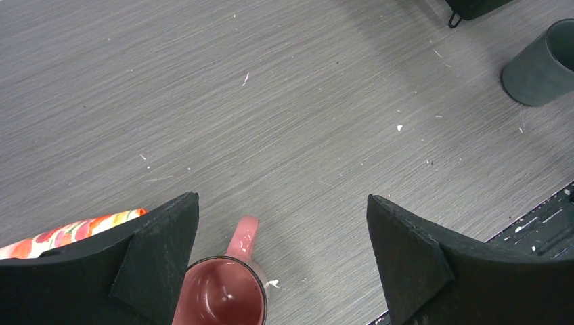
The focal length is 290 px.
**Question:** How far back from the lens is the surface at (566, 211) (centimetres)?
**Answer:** The surface at (566, 211) is at a depth of 39.7 centimetres.

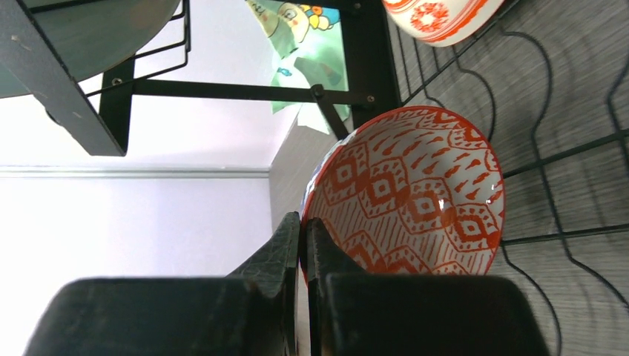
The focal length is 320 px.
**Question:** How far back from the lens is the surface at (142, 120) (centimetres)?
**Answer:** The surface at (142, 120) is at a depth of 73.1 centimetres.

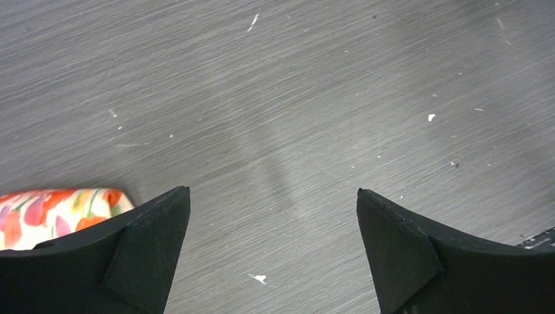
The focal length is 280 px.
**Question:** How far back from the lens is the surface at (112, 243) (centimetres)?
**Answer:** The surface at (112, 243) is at a depth of 7.9 centimetres.

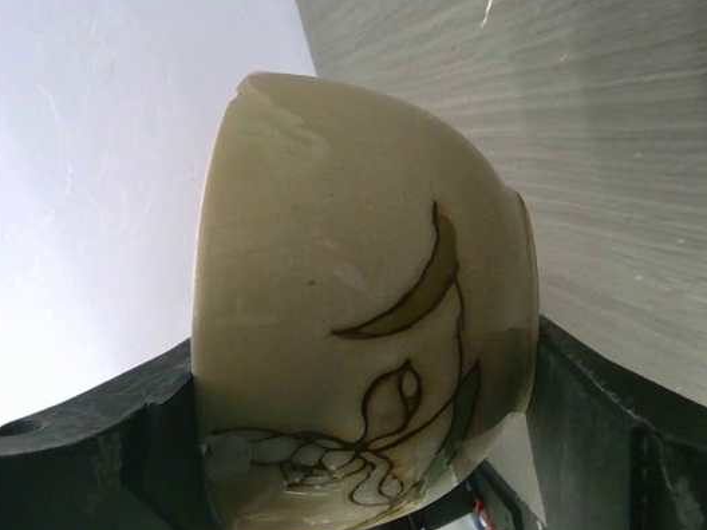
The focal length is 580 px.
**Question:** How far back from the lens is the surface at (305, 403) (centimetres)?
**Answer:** The surface at (305, 403) is at a depth of 10.0 centimetres.

